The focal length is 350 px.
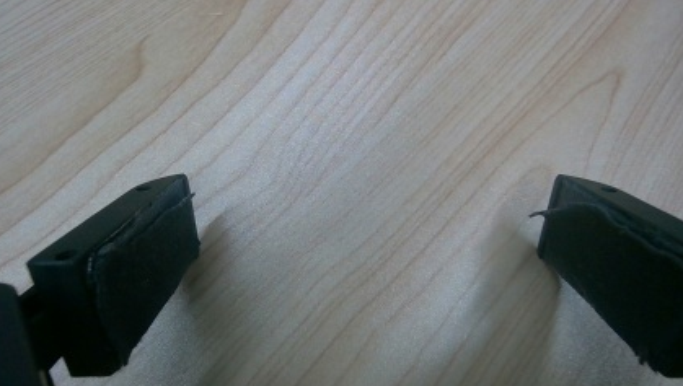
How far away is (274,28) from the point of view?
0.415 feet

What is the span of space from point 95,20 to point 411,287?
0.472 ft

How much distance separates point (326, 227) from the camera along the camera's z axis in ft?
0.320

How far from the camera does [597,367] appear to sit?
8.5 cm

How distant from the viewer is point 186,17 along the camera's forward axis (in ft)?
0.421

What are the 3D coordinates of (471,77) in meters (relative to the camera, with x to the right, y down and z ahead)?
(0.044, -0.039, 0.119)

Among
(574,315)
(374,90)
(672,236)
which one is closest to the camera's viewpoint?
(672,236)

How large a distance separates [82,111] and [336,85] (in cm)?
8.2

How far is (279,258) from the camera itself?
0.094 m

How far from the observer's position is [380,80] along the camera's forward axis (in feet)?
0.386

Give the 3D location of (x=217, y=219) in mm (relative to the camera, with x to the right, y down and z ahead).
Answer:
(-35, 7, 98)

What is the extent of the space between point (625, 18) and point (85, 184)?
7.57 inches

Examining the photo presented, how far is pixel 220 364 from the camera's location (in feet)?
0.275

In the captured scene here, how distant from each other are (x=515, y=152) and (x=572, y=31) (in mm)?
59

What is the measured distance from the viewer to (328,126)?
0.362ft

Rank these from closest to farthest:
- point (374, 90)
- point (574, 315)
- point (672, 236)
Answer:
point (672, 236), point (574, 315), point (374, 90)

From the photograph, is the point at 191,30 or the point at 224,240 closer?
the point at 224,240

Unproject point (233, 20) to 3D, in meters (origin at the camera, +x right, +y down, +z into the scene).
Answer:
(-0.039, -0.063, 0.128)

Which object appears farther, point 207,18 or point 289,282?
point 207,18

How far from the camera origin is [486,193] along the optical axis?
0.102 meters

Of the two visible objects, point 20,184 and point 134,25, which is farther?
point 134,25

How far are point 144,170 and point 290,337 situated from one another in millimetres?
65

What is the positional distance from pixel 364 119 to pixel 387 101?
10mm
